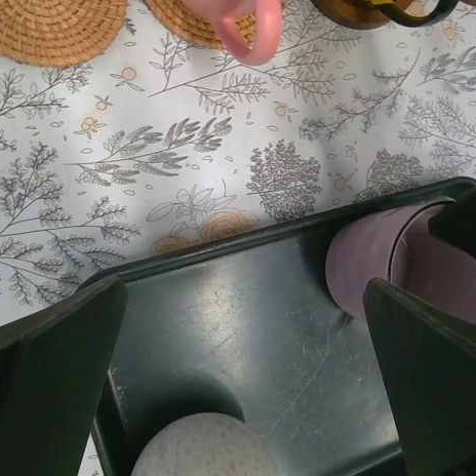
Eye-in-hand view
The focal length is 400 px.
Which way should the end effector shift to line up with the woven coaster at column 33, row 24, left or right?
For the woven coaster at column 33, row 24, it's left.
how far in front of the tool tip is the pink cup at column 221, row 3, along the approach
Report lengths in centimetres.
15.9 cm along the approach axis.
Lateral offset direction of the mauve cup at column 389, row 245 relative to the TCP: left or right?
right
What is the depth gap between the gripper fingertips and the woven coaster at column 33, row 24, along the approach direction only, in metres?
0.165 m or so.
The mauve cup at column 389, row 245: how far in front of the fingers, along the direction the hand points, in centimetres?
The mauve cup at column 389, row 245: 6.2 cm.
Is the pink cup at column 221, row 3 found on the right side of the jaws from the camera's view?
no
